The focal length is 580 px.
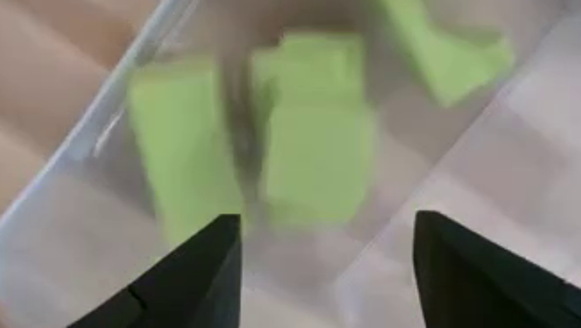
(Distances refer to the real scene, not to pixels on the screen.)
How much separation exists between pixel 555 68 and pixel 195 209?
0.505ft

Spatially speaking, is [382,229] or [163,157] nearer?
[163,157]

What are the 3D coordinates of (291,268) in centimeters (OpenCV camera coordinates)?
(0.0, 4.5, 25.6)

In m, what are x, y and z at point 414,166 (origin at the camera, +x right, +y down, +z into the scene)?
(0.052, 0.001, 0.245)

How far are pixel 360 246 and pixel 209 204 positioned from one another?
3.34 inches

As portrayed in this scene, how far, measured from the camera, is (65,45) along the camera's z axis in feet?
0.694

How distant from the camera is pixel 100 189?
0.764 feet

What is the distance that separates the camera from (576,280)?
275 millimetres

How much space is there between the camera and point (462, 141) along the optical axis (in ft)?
0.794

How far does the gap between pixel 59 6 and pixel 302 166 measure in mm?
106

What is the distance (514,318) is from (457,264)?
16mm

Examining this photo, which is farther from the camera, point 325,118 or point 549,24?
point 549,24

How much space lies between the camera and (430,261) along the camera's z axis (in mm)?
95

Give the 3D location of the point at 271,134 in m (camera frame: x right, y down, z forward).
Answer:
(-0.006, -0.010, 0.194)

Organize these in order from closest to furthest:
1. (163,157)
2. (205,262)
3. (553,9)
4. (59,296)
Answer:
(205,262) → (163,157) → (553,9) → (59,296)

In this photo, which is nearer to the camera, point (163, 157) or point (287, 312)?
point (163, 157)

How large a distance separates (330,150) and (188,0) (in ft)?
0.250

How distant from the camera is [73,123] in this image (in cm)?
22.2

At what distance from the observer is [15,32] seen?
20.8 centimetres

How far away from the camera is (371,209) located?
0.250 meters

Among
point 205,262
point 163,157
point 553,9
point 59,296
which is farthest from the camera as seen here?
point 59,296

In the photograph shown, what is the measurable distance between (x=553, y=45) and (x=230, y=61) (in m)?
0.129

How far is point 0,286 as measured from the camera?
0.797 feet
